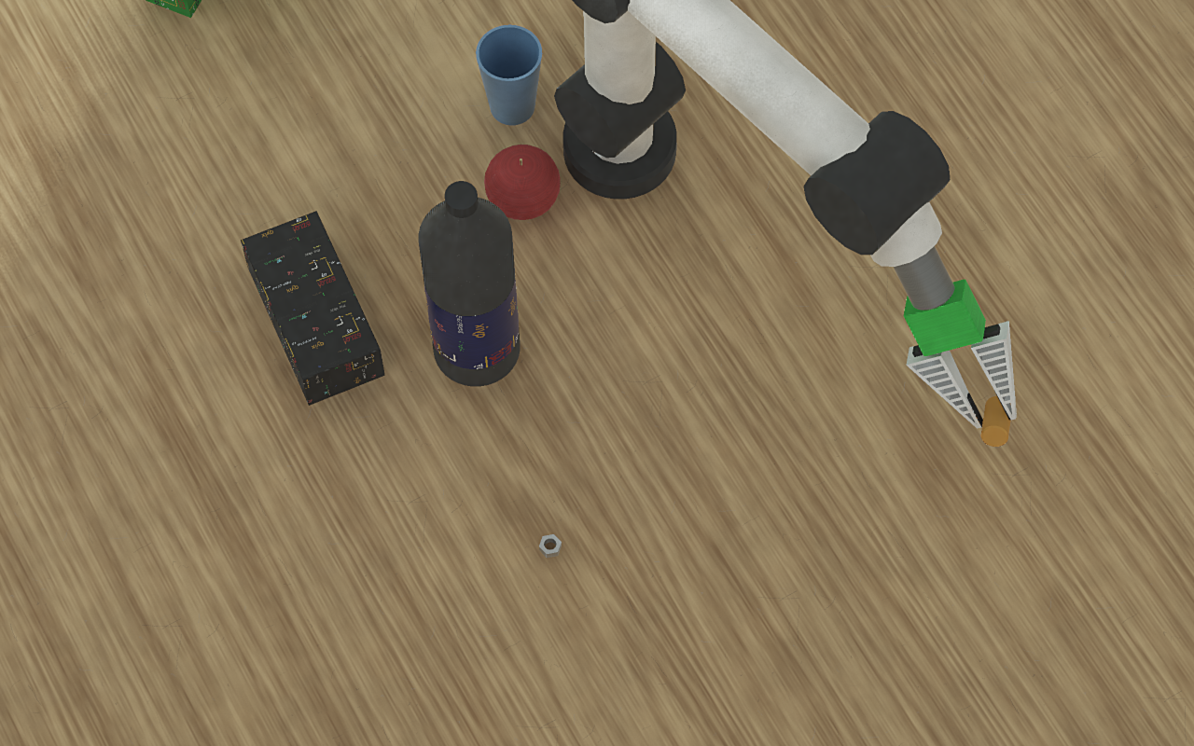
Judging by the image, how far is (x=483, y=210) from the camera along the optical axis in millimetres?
2505

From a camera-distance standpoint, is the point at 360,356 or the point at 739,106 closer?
the point at 739,106

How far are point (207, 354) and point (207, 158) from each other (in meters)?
0.229

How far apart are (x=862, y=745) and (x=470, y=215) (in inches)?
24.46

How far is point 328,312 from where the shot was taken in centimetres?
270.5

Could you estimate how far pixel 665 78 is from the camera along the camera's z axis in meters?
2.722

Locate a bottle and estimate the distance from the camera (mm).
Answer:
[470, 287], 2544 mm

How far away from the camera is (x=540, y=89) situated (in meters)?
2.888

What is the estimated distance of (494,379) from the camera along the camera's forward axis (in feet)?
8.956

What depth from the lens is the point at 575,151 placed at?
281.4cm

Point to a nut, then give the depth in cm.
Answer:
(549, 540), 265.6 cm

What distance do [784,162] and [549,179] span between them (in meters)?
0.256

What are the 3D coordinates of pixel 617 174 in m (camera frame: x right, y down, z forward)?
(0.021, -0.204, 2.801)

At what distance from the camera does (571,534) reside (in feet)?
8.742

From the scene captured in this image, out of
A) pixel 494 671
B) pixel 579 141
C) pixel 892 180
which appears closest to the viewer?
pixel 892 180

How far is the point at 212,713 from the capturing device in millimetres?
2586

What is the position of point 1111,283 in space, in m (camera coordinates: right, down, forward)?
(0.526, -0.092, 2.782)

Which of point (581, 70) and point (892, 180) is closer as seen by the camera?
point (892, 180)

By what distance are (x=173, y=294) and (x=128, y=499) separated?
0.754ft
